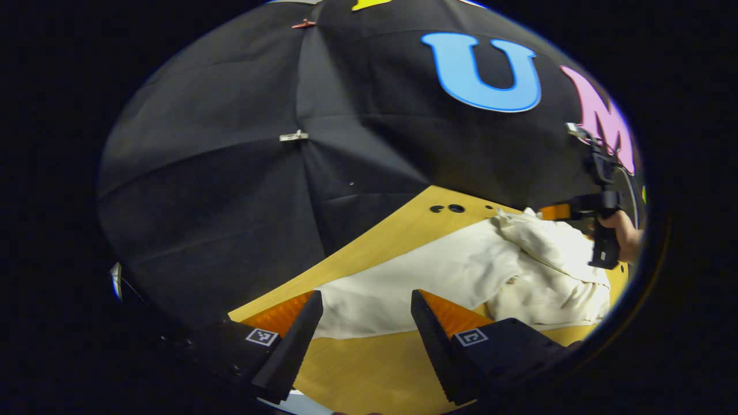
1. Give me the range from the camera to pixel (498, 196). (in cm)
about 50.0 centimeters
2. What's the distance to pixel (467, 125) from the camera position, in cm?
about 41.4 centimeters
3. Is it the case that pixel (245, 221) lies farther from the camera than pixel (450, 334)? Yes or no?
yes
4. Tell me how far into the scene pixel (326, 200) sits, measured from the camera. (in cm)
about 64.5 centimeters
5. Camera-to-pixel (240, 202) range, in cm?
about 48.5 centimeters
